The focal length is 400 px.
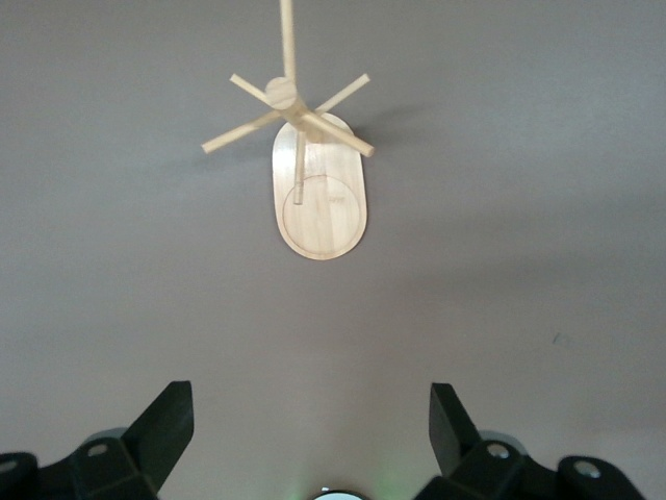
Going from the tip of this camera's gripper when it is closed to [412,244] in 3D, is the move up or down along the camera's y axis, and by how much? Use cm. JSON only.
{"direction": "up", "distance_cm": 7.8}

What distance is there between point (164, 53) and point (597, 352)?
810 mm

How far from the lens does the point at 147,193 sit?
0.62 metres

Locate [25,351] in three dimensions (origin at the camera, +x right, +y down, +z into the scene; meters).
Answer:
(-0.523, 0.163, 0.672)

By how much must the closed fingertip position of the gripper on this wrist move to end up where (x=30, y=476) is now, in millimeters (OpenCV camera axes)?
(-64, -9, -67)

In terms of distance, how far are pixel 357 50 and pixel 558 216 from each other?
388mm

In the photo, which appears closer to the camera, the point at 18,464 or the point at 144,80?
the point at 18,464

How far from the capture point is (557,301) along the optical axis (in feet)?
2.07

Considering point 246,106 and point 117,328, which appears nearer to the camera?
point 246,106

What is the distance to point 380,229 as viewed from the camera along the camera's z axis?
2.037ft

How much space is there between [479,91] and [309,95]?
0.25 meters

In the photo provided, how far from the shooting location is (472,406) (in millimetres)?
667

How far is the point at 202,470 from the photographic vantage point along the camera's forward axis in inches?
27.71

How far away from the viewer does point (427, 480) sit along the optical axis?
0.69 metres

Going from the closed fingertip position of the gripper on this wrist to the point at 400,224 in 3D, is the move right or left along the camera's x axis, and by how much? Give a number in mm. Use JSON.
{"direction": "right", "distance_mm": 108}

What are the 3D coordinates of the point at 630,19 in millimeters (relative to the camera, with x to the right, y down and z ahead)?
(408, -326, 557)

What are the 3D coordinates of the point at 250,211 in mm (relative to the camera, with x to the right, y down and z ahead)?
(-132, -65, 622)

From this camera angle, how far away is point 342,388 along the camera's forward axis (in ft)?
2.19

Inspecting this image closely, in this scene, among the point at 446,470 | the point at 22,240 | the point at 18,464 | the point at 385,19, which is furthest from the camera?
the point at 22,240

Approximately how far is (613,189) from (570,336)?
0.24 m

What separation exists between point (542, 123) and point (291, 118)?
413 millimetres

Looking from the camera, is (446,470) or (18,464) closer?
(18,464)

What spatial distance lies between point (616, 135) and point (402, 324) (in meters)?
0.42

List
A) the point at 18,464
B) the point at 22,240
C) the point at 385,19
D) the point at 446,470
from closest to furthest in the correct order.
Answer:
the point at 18,464
the point at 446,470
the point at 385,19
the point at 22,240

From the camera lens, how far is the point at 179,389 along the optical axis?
5.54 inches

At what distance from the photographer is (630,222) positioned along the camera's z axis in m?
0.61

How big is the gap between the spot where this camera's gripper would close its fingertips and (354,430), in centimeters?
56.9
